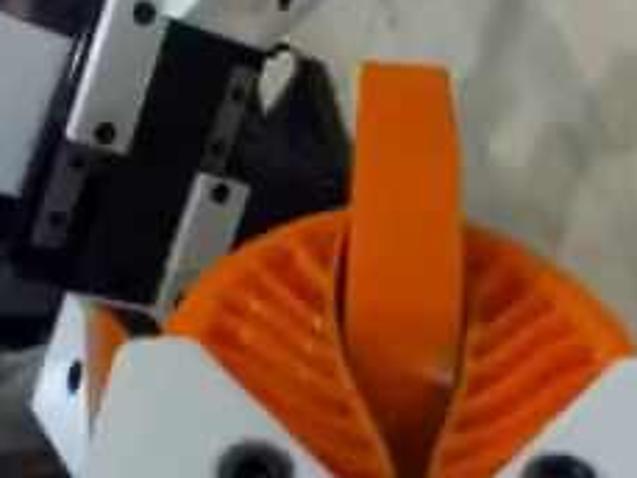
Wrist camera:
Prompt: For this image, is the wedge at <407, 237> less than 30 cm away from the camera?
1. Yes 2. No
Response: 1.

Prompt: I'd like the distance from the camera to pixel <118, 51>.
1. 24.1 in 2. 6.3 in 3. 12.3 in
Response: 3.

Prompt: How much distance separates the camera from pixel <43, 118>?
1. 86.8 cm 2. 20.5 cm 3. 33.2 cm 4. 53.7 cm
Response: 3.

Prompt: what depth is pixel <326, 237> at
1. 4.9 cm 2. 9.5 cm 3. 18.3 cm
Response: 3.

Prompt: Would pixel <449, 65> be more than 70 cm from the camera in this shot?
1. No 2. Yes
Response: 1.

